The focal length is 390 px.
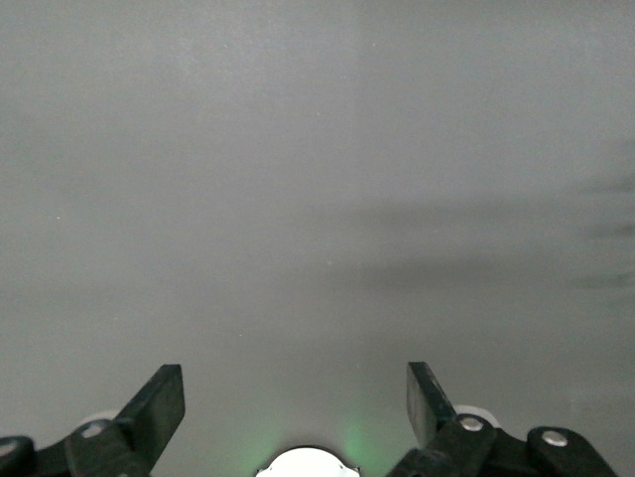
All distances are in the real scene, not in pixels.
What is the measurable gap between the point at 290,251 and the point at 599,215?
441 mm

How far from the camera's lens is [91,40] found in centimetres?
47.0

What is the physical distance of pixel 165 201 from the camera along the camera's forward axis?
0.535 metres

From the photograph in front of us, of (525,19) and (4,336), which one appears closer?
(525,19)

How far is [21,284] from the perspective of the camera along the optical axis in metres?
0.577

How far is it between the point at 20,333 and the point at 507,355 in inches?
30.53

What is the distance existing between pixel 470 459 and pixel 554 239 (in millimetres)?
551

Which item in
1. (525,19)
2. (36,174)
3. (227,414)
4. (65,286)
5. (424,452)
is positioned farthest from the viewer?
(227,414)

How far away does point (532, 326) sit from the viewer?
23.38 inches

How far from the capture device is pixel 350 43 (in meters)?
0.469

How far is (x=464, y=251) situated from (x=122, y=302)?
20.44 inches

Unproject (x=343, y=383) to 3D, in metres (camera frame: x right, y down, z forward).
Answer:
(0.038, 0.230, 0.630)

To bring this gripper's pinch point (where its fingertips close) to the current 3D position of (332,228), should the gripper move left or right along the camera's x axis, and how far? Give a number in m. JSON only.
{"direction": "right", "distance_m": 0.028}

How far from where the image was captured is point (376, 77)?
481 mm

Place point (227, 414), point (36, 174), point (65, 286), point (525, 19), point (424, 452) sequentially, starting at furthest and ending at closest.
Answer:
point (227, 414) → point (65, 286) → point (36, 174) → point (525, 19) → point (424, 452)

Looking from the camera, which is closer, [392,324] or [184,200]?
[184,200]

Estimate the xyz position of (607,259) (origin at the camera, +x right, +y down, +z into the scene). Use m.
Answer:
(0.420, 0.025, 0.558)

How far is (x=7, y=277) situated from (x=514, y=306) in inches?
30.23

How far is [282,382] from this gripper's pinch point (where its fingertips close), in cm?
49.8

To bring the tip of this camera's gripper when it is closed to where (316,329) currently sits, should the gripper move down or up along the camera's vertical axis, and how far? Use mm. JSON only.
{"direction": "down", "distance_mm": 72}

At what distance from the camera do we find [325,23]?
1.517 ft

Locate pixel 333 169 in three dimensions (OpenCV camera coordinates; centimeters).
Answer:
(1.8, -9.9, 51.9)

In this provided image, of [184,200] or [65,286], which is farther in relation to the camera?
[65,286]

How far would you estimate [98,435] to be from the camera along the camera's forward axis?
103 mm

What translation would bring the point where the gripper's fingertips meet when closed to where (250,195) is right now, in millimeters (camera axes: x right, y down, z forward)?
(-86, -128, 367)

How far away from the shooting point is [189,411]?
652 mm

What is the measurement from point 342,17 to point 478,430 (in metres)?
0.482
